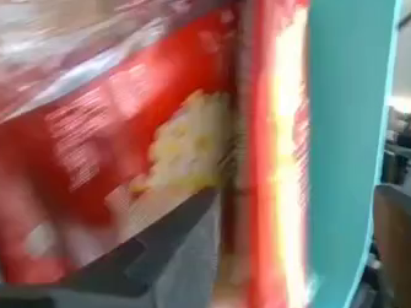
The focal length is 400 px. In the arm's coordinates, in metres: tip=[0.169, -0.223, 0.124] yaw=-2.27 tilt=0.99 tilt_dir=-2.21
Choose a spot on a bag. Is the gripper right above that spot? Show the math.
Bag: at (107, 118)
Where the gripper would land: (200, 170)
Offset right in the image ≈ -0.024 m
Offset up in the image ≈ 0.022 m
Image right, in the arm's axes = (cos(yaw), sin(yaw)) = (cos(-2.27), sin(-2.27)) = (-0.644, -0.765)
Image up, in the arm's axes = (-sin(yaw), cos(yaw)) = (0.765, -0.644)
Move = offset right * image right + offset up * image up = -0.024 * (-0.644, -0.765) + 0.022 * (0.765, -0.644) = (0.032, 0.004) m
Target = tip + move = (0.169, -0.223) + (0.032, 0.004) = (0.201, -0.219) m
Distance to move = sqrt(0.032^2 + 0.004^2) = 0.032 m
Lined up (within 0.02 m)? 0.032 >= 0.02, so no
